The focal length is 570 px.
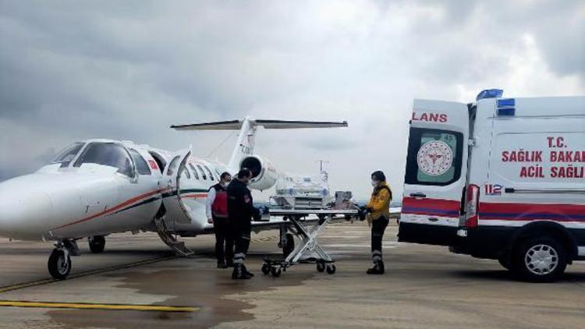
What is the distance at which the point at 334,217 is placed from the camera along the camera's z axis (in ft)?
36.8

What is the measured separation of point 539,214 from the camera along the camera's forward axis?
930cm

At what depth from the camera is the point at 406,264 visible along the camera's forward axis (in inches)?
488

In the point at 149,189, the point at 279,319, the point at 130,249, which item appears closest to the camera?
the point at 279,319

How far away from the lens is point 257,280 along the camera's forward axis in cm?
948

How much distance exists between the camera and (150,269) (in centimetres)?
1127

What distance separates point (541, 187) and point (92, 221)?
24.5ft

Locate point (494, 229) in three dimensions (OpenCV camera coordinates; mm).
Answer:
(3351, 1082, 9438)

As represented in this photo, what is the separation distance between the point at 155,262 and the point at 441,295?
715cm

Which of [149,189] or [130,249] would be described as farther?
[130,249]

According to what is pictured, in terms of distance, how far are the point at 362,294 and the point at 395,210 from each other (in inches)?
213

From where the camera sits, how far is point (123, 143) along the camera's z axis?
1133cm

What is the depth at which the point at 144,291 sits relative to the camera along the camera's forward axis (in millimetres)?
8070

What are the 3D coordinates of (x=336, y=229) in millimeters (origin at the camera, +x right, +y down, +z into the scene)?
(2840, 4197, 36594)

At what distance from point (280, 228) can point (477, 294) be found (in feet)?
23.4

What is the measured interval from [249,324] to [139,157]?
21.7ft

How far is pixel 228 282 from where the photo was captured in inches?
360

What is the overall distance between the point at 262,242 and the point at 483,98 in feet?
46.3

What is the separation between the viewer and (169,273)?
415 inches

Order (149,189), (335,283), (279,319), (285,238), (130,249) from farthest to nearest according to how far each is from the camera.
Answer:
(130,249) > (285,238) > (149,189) > (335,283) > (279,319)

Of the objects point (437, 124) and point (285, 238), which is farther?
point (285, 238)

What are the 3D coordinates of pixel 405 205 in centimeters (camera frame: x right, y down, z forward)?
(193, 70, 973)

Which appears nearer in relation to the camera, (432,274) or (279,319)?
(279,319)
